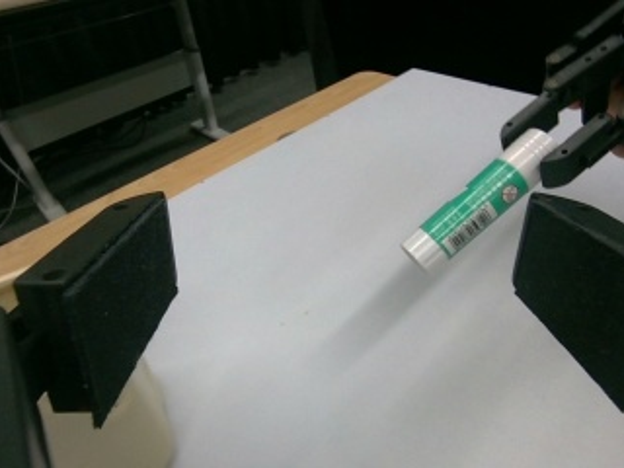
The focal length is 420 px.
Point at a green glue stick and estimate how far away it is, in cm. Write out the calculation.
Position in the image: (506, 180)
Edges: (416, 261), (552, 138)
Size in pixels = sqrt((552 - 416)^2 + (261 - 138)^2) = 183 px
Actual size ≈ 9.6 cm
Distance from the camera = focal length * actual size / size in pixels = 420 * 9.6 / 183 = 22.0 cm
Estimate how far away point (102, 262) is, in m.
0.07
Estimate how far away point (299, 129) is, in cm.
56.9
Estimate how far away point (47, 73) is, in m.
1.69
